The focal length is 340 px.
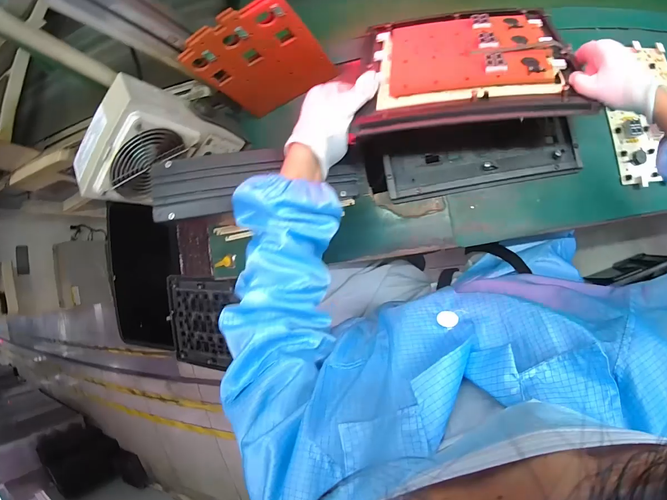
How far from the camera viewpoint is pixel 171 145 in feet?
1.369

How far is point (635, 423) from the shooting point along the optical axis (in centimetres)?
13.3

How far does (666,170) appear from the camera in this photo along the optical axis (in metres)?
0.199

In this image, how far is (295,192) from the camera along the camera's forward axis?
1.092 feet

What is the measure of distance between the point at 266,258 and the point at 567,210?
0.379 metres

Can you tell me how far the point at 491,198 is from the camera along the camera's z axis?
0.411 meters

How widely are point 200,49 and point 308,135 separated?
200mm

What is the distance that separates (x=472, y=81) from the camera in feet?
1.011

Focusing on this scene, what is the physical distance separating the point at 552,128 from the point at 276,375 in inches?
17.66

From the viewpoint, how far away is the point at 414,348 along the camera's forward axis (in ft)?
0.906

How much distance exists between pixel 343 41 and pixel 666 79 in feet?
1.755

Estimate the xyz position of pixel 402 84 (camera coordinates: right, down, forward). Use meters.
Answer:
(0.073, -0.185, 0.345)

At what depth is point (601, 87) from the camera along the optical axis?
228mm

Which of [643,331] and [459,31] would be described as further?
[459,31]

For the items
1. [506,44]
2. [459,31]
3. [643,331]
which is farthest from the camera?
[459,31]

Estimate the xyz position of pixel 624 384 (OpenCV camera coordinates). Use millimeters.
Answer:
(186, 93, 151)

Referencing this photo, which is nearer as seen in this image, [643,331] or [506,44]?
[643,331]

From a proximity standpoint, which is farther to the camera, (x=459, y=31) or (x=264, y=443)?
(x=459, y=31)

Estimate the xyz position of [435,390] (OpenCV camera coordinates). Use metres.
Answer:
(0.069, 0.100, 0.220)

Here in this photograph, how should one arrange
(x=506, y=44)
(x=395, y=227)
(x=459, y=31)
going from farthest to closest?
1. (x=395, y=227)
2. (x=459, y=31)
3. (x=506, y=44)

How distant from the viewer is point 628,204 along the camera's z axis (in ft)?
1.100

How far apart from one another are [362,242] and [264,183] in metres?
0.196

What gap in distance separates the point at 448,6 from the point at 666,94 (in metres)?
0.352
